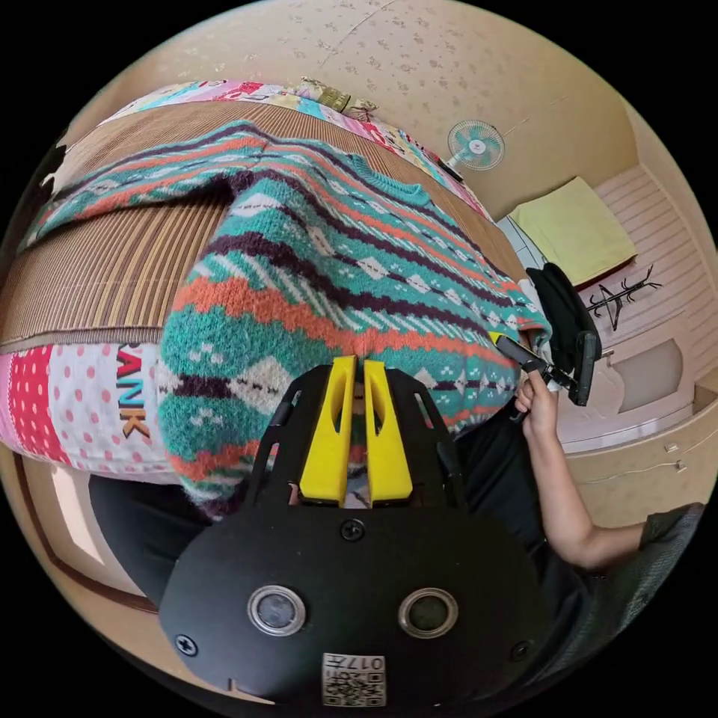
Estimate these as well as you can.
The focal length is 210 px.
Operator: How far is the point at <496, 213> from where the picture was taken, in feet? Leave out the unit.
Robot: 6.6
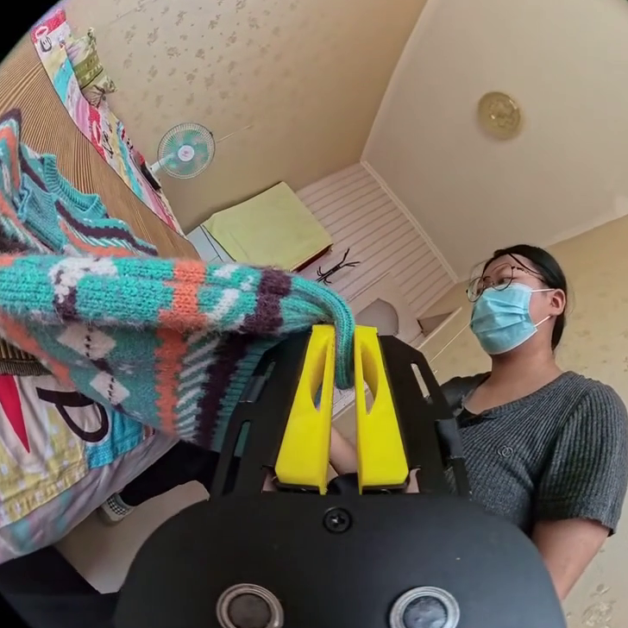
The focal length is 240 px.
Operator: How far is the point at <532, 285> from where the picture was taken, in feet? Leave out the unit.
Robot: 1.4
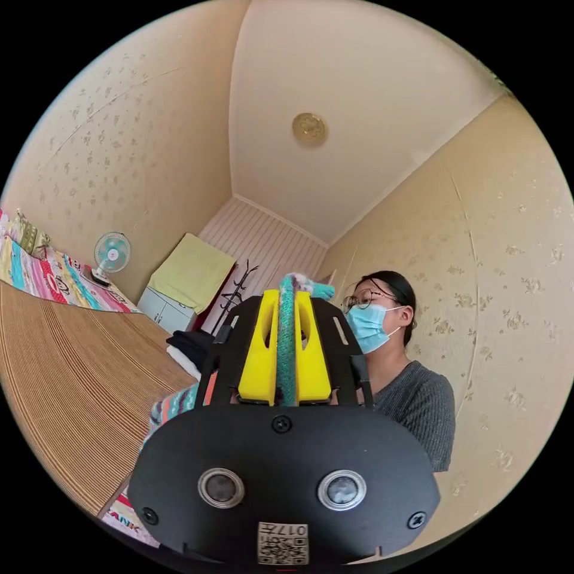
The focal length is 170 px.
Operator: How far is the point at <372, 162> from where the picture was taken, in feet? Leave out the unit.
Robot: 5.9
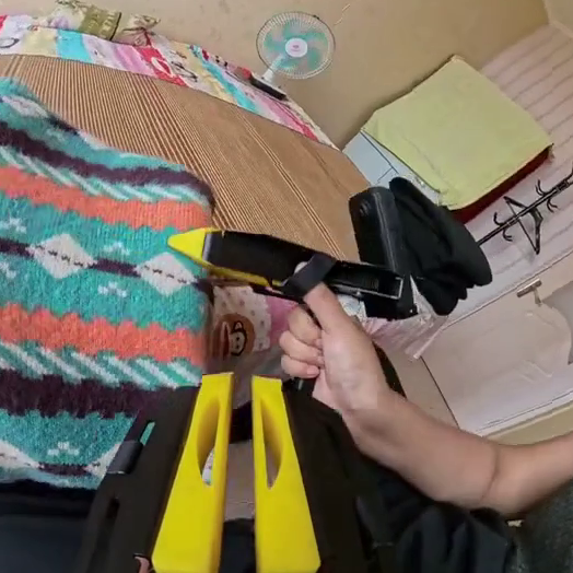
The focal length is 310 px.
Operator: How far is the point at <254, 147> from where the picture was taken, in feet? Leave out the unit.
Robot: 3.6
